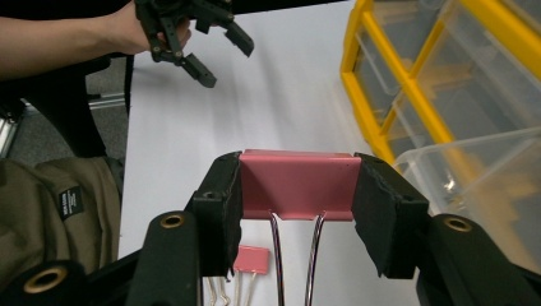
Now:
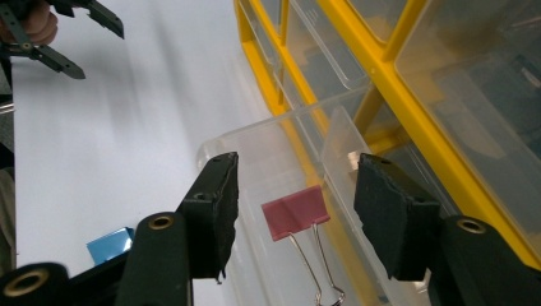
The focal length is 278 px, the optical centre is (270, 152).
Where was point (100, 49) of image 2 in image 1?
[208, 64]
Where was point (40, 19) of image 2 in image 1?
[181, 33]
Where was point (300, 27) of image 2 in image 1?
[449, 62]
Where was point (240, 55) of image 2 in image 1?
[337, 84]
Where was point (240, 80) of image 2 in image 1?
[336, 108]
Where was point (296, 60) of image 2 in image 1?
[428, 94]
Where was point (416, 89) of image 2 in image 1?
out of view
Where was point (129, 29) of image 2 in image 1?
[234, 50]
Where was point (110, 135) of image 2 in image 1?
[212, 141]
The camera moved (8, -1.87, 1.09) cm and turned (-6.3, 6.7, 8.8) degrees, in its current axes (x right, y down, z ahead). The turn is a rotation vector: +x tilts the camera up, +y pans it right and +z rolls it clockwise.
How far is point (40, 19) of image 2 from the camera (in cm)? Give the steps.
Same point in image 1: (181, 33)
Lens distortion: small
Corrected for the turn = (181, 33) rotated by (6.3, -6.7, -8.8) degrees = (116, 7)
Disparity in x = 116 - 40 = 76 px
Pixels from centre = 116 - 270 = -154 px
Depth = (focal length * move right - pixels from centre * move ahead) / disparity = (278 * 8 - (-154) * 1.09) / 76 = (2224 - (-167.86)) / 76 = 2391.86 / 76 = 31.5 cm
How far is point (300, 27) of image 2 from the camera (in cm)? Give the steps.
Same point in image 1: (449, 62)
Lens distortion: small
Corrected for the turn = (449, 62) rotated by (6.3, -6.7, -8.8) degrees = (396, 10)
Disparity in x = 396 - 300 = 96 px
Pixels from centre = 396 - 270 = 126 px
Depth = (focal length * move right - pixels from centre * move ahead) / disparity = (278 * 8 - 126 * 1.09) / 96 = (2224 - 137.34) / 96 = 2086.66 / 96 = 21.7 cm
